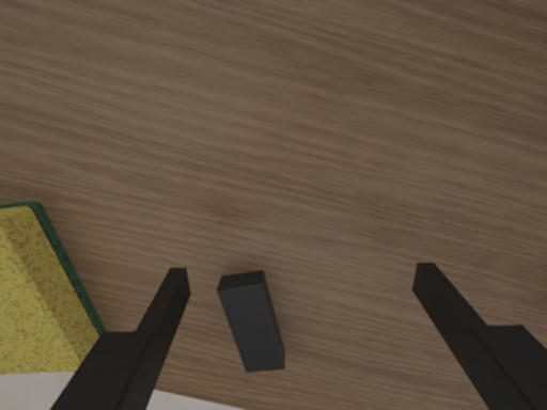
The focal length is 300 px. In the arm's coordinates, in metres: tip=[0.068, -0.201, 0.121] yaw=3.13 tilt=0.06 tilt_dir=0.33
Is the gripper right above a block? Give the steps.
Block: pixel (252, 320)
Where the gripper would land: (299, 248)
Error right in the picture: about -0.028 m
Error up in the picture: about -0.041 m
Picture right, in the arm's axes = (cos(yaw), sin(yaw)) = (cos(3.13), sin(3.13)) = (-1.000, 0.012)
Picture up, in the arm's axes = (-sin(yaw), cos(yaw)) = (-0.012, -1.000)
Move = error right * picture right + error up * picture up = -0.028 * (-1.000, 0.012) + (-0.041) * (-0.012, -1.000) = (0.028, 0.041) m
Target = tip + move = (0.068, -0.201) + (0.028, 0.041) = (0.096, -0.160) m
Length of the move = sqrt(0.028^2 + 0.041^2) = 0.050 m
Lined up (within 0.02 m)? 0.050 >= 0.02, so no
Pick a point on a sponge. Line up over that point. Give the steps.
Sponge: pixel (41, 297)
Where the gripper would land: (299, 248)
Error right in the picture: about -0.137 m
Error up in the picture: about -0.015 m
Picture right, in the arm's axes = (cos(yaw), sin(yaw)) = (cos(3.13), sin(3.13)) = (-1.000, 0.012)
Picture up, in the arm's axes = (-sin(yaw), cos(yaw)) = (-0.012, -1.000)
Move = error right * picture right + error up * picture up = -0.137 * (-1.000, 0.012) + (-0.015) * (-0.012, -1.000) = (0.137, 0.013) m
Target = tip + move = (0.068, -0.201) + (0.137, 0.013) = (0.205, -0.188) m
Length of the move = sqrt(0.137^2 + 0.013^2) = 0.138 m
Lined up before the move (within 0.02 m)? 0.138 >= 0.02, so no
